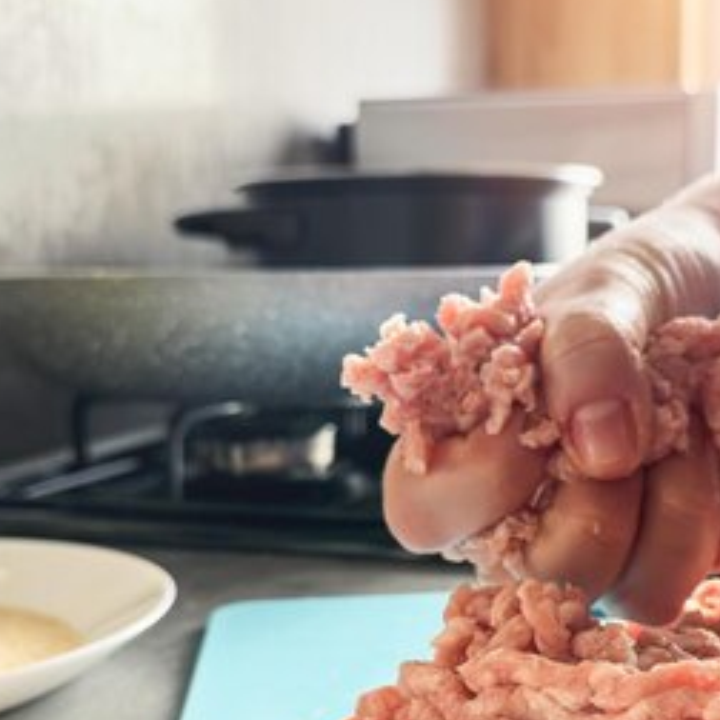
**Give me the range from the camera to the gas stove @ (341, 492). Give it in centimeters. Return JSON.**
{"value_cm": 95.6}

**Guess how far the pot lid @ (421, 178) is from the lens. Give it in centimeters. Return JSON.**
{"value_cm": 93.9}

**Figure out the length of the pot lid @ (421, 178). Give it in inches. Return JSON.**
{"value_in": 7.0}

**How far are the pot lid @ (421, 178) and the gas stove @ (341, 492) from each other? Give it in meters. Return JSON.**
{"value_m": 0.156}

